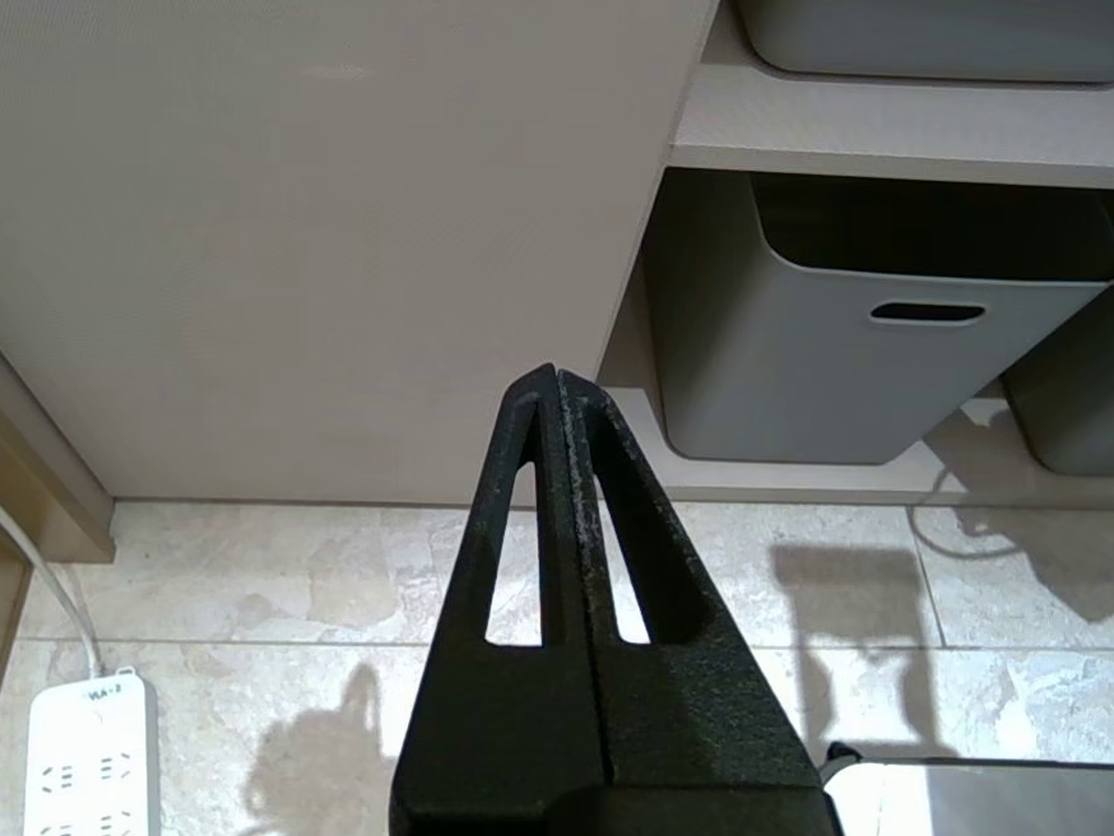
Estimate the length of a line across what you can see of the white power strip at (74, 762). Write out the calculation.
True span ≈ 10.3 cm
Edge pixels: (27, 762), (152, 762)
Apparent span = 152 - 27 = 125 px
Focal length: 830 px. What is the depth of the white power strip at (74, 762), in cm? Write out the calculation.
Depth = focal length * true span / apparent span = 830 * 10.3 / 125 = 68.4 cm
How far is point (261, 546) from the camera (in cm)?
80.0
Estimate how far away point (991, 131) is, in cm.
46.3
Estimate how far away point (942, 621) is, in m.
0.804
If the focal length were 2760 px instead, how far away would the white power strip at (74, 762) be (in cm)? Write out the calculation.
Depth = focal length * true span / apparent span = 2760 * 10.3 / 125 = 227.4 cm
